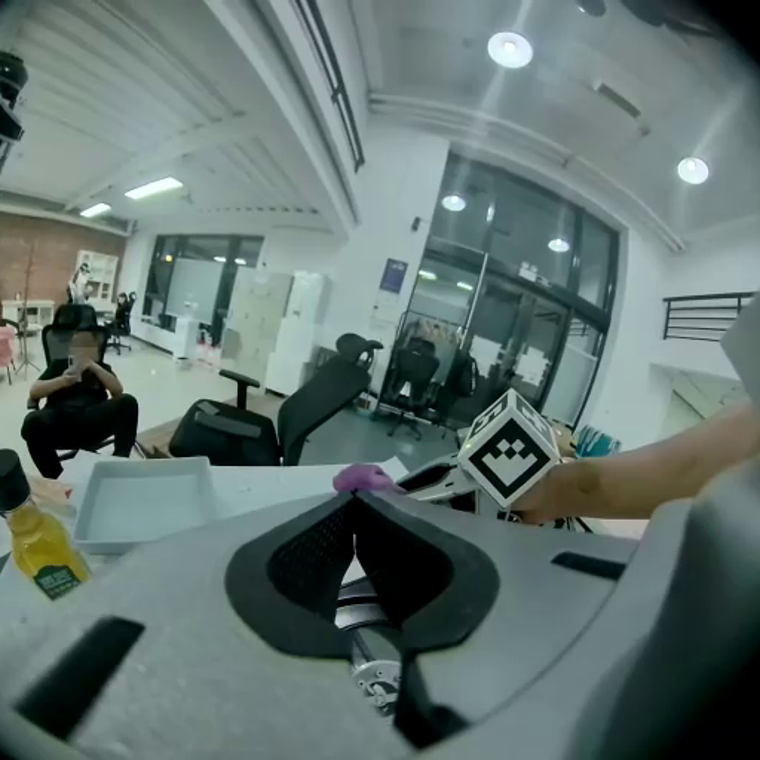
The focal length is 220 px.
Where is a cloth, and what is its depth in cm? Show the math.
Position in the image: (365, 477)
Edges: (334, 477), (391, 478)
Span in pixels = sqrt((391 - 334)^2 + (478 - 477)^2) = 57 px
Actual span ≈ 7.1 cm
Distance = focal length * actual span / span in pixels = 220 * 7.1 / 57 = 27.4 cm
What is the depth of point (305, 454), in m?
1.83
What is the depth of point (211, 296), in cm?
371.4
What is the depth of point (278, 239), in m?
3.05
